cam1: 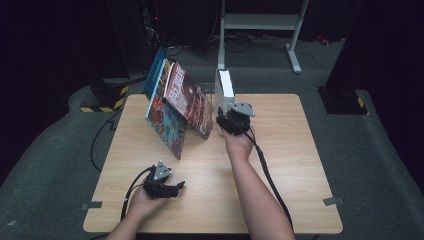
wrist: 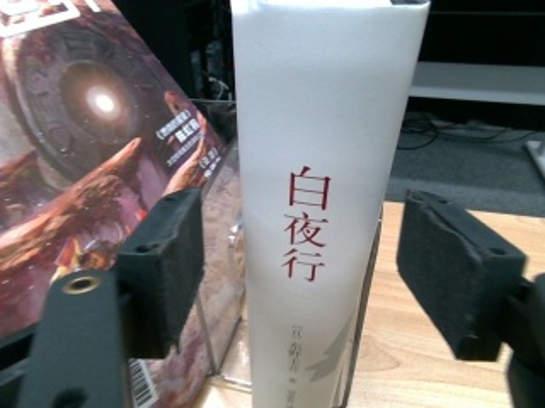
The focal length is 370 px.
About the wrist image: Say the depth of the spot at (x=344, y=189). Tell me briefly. 9.6cm.
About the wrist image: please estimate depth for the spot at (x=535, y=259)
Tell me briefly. Approximately 30.3cm.
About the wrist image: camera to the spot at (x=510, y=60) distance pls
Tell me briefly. About 150.2cm.
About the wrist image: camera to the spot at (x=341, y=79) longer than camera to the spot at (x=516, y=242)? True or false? False.
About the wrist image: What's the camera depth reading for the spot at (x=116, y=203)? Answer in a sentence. Its depth is about 20.5cm.
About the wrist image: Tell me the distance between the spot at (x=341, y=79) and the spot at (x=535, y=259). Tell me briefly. Estimated: 31.9cm.
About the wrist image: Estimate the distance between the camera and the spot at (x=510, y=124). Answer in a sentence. The camera is 182.0cm from the spot at (x=510, y=124).
